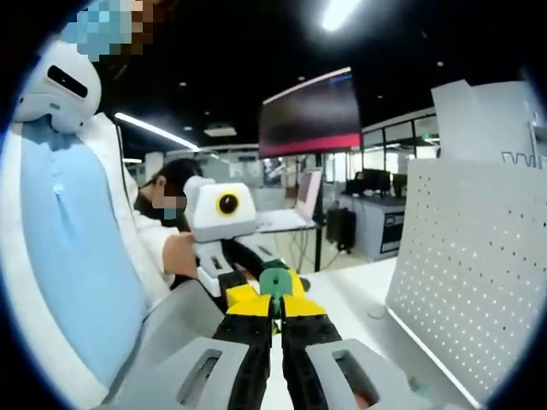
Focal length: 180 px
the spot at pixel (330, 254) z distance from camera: 248.1 cm
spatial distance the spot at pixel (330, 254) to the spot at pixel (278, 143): 202.7 cm
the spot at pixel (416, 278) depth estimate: 27.7 cm
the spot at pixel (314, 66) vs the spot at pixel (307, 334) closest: the spot at pixel (307, 334)
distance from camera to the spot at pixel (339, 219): 250.4 cm
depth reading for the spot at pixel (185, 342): 20.3 cm
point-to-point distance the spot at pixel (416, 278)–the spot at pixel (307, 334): 36.2 cm
